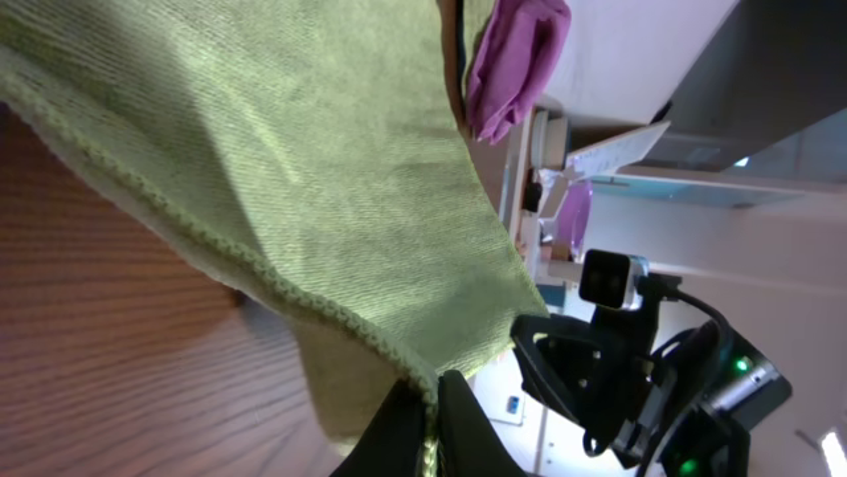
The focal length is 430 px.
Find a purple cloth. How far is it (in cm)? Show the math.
Location: (524, 35)
Endpoints: (476, 53), (547, 80)
Apparent size = √((547 − 476)² + (80 − 53)²) = 76 px
Real size ≈ 7.9 cm
Distance = focal length × real size / apparent size = 430 × 7.9 / 76 = 44.7 cm
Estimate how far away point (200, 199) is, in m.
0.152
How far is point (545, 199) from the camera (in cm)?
137.2
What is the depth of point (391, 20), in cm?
28.4
